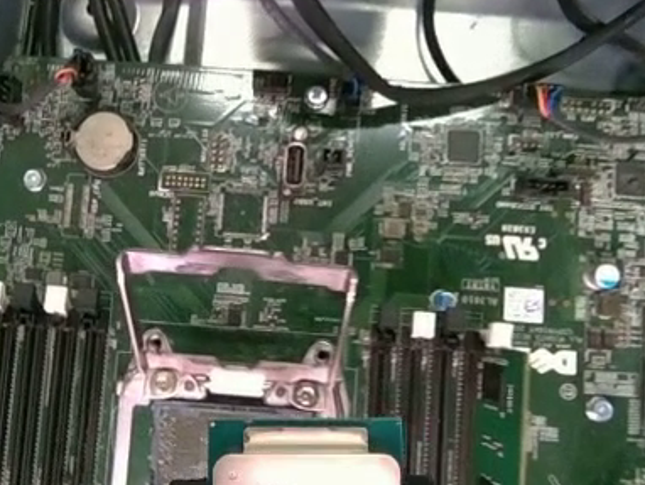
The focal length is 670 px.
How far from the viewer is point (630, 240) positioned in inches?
9.29

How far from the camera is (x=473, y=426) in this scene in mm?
218

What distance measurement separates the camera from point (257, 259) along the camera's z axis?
225 mm

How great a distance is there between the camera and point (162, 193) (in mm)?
225

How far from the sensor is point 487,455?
0.21m

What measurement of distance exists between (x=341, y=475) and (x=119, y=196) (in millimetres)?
124

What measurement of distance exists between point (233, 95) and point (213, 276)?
6.3 centimetres

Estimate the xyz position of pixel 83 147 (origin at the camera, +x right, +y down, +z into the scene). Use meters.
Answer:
(-0.080, -0.032, 0.219)

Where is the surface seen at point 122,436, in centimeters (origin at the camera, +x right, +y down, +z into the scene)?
(-6.5, 6.3, 21.4)

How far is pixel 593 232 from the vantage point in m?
0.23

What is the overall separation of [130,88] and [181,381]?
0.10 metres

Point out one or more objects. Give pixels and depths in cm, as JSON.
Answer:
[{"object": "thin metal cpu cover", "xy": [238, 267], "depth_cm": 22.4}]

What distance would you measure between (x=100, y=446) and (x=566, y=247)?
0.17m

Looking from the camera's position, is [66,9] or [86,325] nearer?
[86,325]

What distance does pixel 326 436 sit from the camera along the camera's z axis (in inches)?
6.08

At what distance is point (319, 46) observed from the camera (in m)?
0.25

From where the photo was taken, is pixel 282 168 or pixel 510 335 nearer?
pixel 510 335
